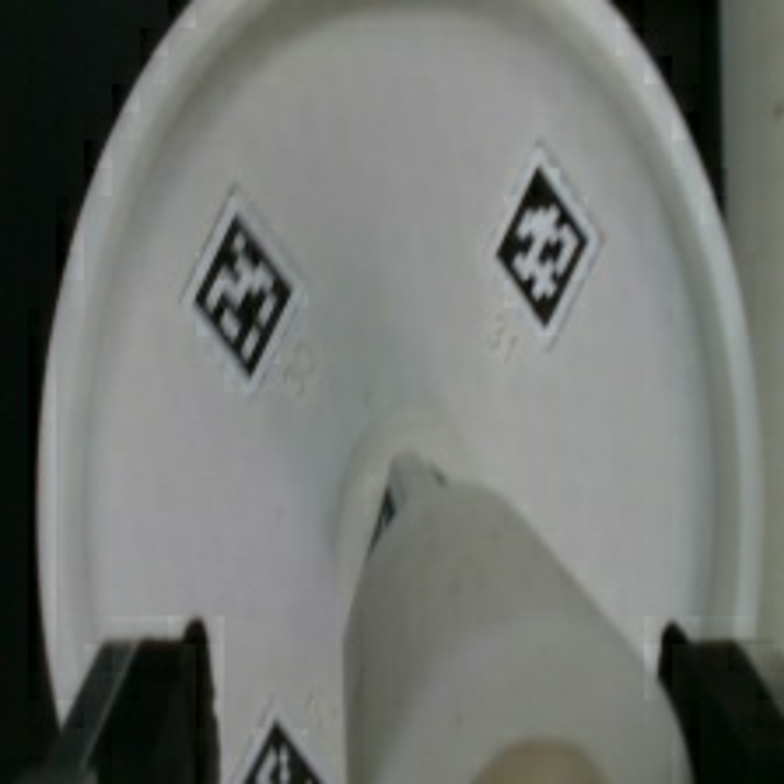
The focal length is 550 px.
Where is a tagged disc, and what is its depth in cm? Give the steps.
Location: (386, 281)
Edge pixels: (47, 392), (750, 392)
Size in the image = 750 - 47 = 703 px
Actual size ≈ 19.5 cm
Distance from the camera = focal length · actual size / size in the image = 550 · 19.5 / 703 = 15.3 cm
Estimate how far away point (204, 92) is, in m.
0.154
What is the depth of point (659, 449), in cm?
16.9
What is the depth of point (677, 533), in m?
0.170
